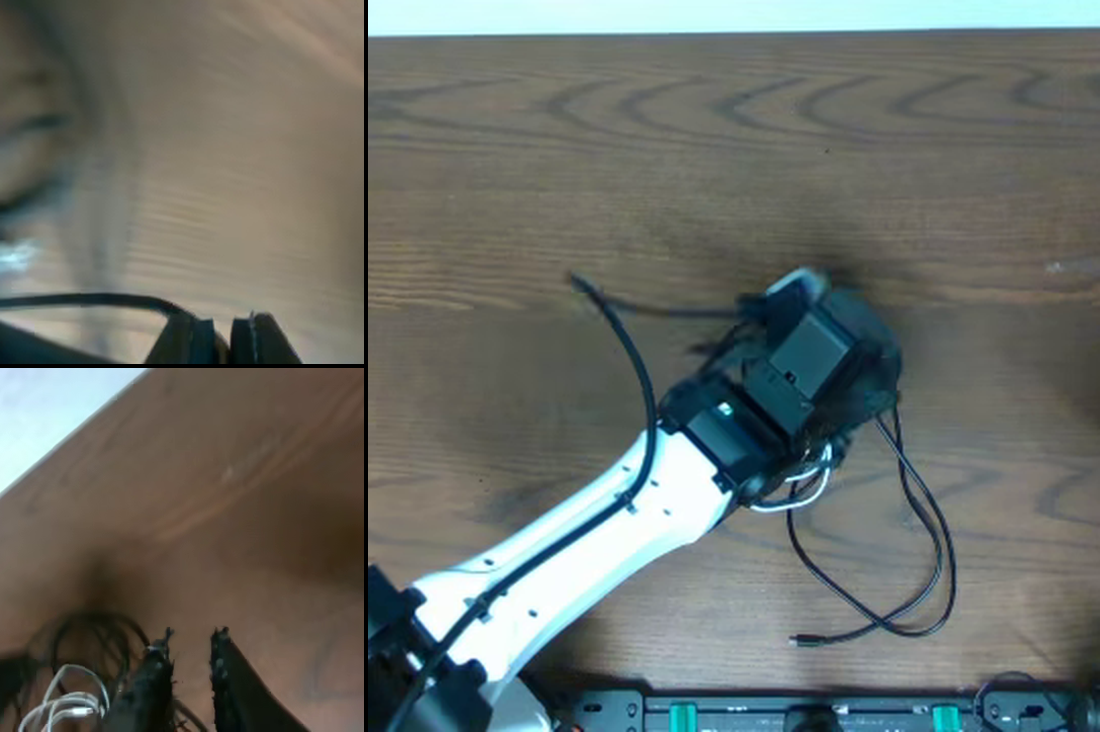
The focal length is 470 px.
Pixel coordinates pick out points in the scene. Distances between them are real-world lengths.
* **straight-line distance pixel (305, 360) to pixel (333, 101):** 18 centimetres
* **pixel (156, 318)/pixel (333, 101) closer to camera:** pixel (156, 318)
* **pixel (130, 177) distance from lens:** 23 centimetres
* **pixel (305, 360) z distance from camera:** 32 centimetres
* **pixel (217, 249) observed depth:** 26 centimetres
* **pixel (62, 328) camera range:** 22 centimetres
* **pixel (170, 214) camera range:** 24 centimetres
